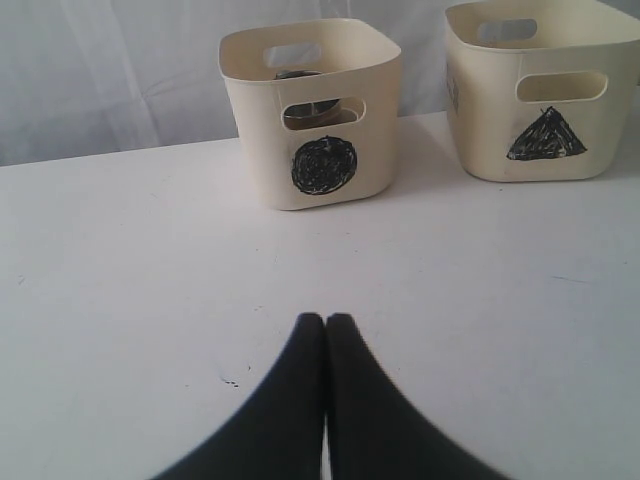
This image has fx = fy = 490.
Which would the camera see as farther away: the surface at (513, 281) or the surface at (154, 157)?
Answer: surface at (154, 157)
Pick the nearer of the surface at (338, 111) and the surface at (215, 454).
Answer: surface at (215, 454)
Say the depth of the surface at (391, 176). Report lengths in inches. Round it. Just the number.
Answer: 21
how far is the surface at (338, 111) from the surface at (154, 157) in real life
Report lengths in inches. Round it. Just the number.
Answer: 12
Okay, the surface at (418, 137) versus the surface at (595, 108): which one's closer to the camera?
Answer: surface at (595, 108)
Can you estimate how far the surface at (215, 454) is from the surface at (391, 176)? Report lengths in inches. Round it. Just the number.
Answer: 19
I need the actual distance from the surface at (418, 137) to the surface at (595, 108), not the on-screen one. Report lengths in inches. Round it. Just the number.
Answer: 9
